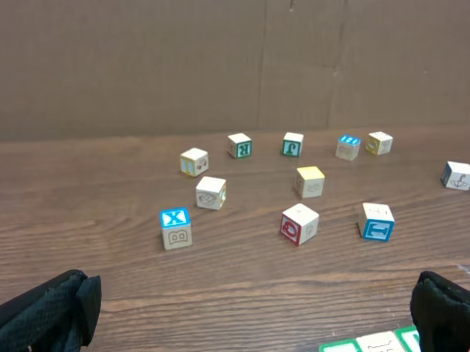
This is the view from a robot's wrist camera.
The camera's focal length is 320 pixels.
Ignoring sideways offset, the pale block at (211,186) is ahead of the fingertips along the gripper's pointing direction by 279 mm.
Compared with the fingertips, the pale block at (211,186) sits off to the side by 41 mm to the left.
